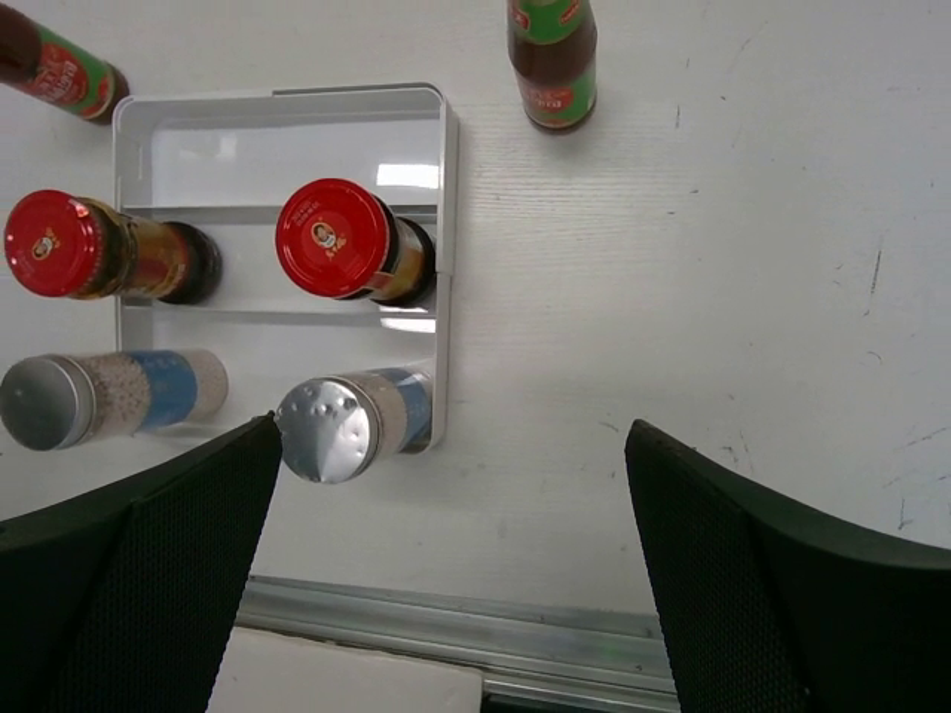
the jar at (345, 248) breadth - 60 mm
closest to lens, the white tray or the jar at (345, 248) - the jar
point-to-point distance the jar at (345, 248)–the white tray at (216, 164) - 237 mm
